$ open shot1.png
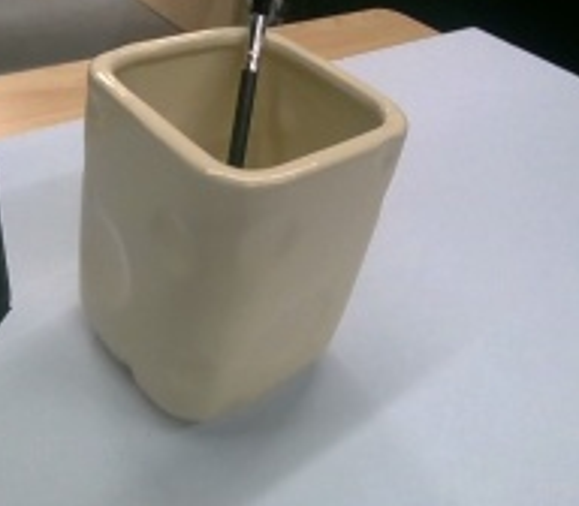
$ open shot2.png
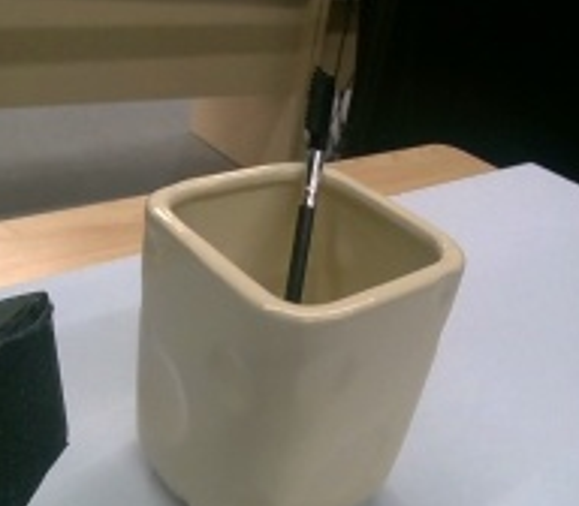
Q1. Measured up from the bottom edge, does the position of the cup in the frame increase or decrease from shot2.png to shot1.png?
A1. increase

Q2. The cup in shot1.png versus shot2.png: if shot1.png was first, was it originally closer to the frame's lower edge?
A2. no

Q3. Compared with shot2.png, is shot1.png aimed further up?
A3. no

